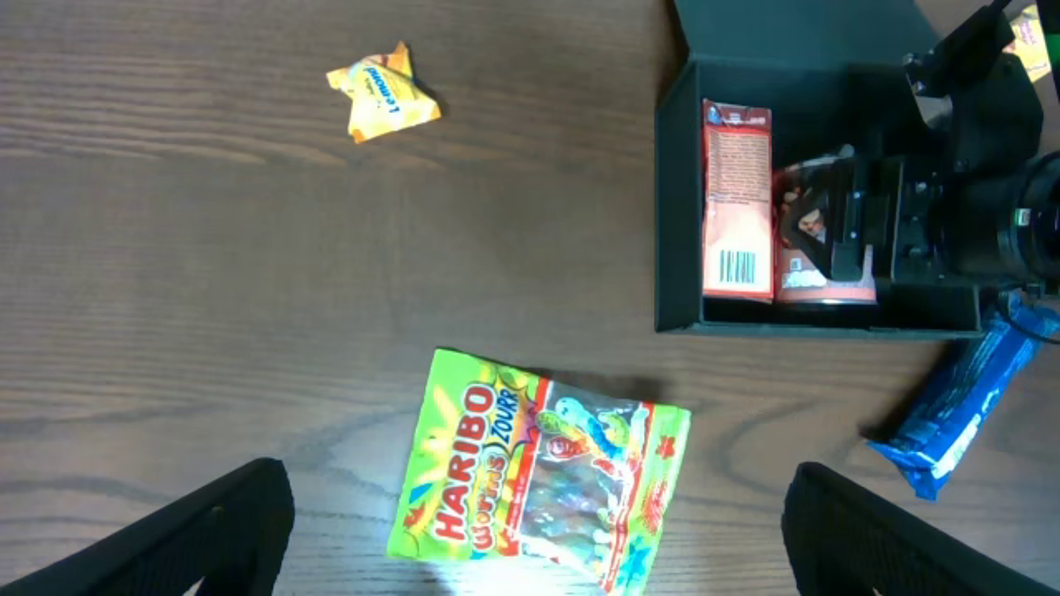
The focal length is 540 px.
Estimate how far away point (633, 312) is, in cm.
41.5
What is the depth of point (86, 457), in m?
0.369
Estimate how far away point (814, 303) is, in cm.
37.4
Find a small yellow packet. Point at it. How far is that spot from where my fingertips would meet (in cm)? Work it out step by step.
Where the fingertips would meet: pixel (529, 489), depth: about 9.5 cm
Small yellow packet: pixel (395, 106), depth: about 38.0 cm
Forward = object depth - fingertip depth = 38.0 - 9.5 = 28.5 cm
Right of the fingertips: about -9.8 cm
Down from the fingertips: about -17.0 cm
Distance = sqrt(forward^2 + right^2 + down^2) = sqrt(28.5^2 + (-9.8)^2 + (-17.0)^2) = 34.6 cm
